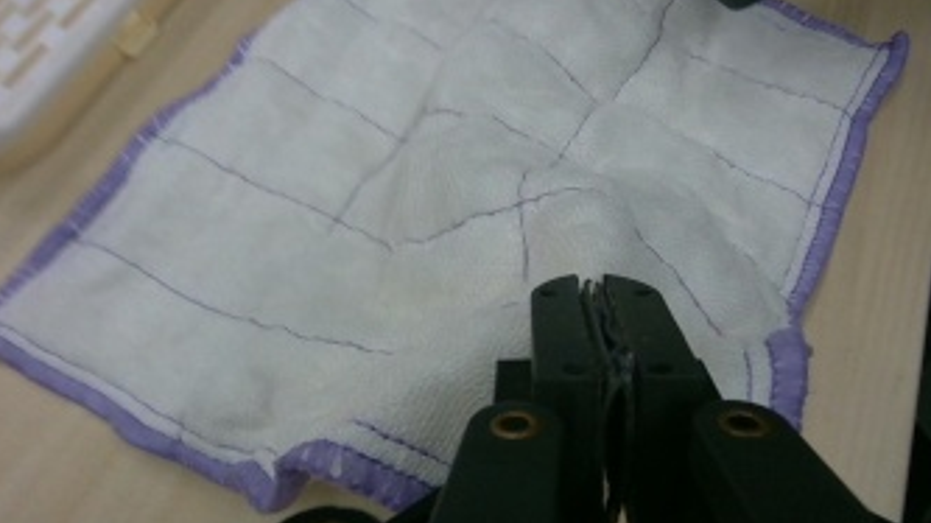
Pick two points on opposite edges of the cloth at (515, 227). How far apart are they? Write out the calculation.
Real size ≈ 26.3 cm
Edges: (60, 227), (837, 227)
Size in the image = 837 − 60 = 777 px
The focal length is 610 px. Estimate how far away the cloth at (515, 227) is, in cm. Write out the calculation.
Distance = focal length × real size / size in the image = 610 × 26.3 / 777 = 20.6 cm
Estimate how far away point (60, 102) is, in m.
0.219
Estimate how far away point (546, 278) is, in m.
0.161
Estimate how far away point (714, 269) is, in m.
0.169
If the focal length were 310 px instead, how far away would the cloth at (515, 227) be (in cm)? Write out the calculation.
Distance = focal length × real size / size in the image = 310 × 26.3 / 777 = 10.5 cm
